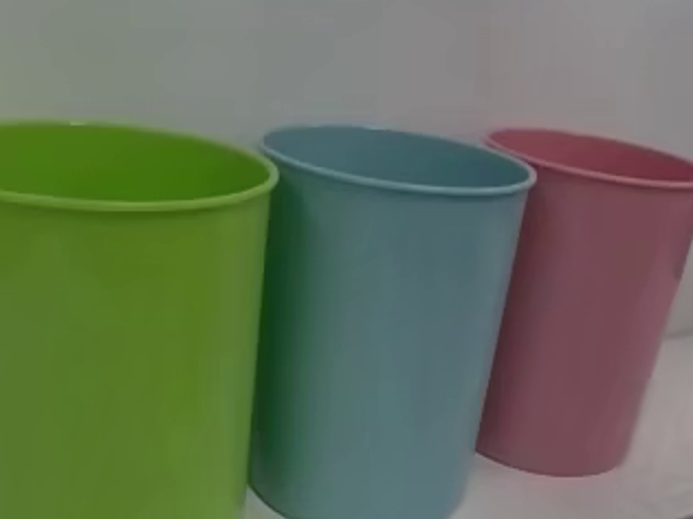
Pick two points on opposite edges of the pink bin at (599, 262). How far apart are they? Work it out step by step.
True span: about 25.3 cm
Edges: (589, 473), (601, 139)
Span in pixels = sqrt((601 - 589)^2 + (473 - 139)^2) = 334 px
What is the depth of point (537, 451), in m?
0.625
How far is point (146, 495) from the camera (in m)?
0.408
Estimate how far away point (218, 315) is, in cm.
39.4
